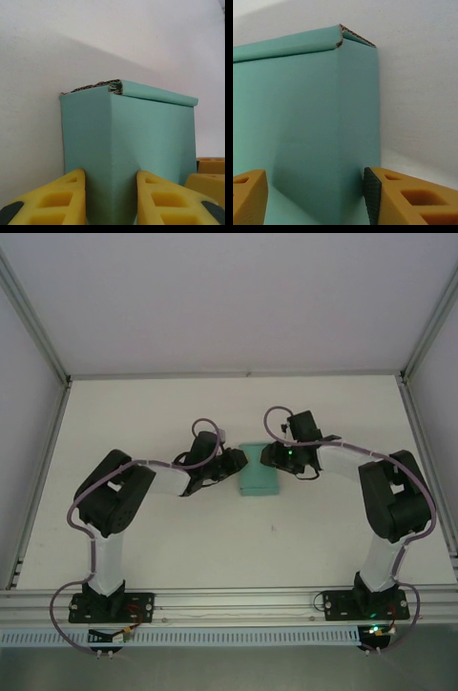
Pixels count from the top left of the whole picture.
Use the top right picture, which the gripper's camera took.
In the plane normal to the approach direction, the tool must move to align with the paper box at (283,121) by 1 in to the left and 1 in up.
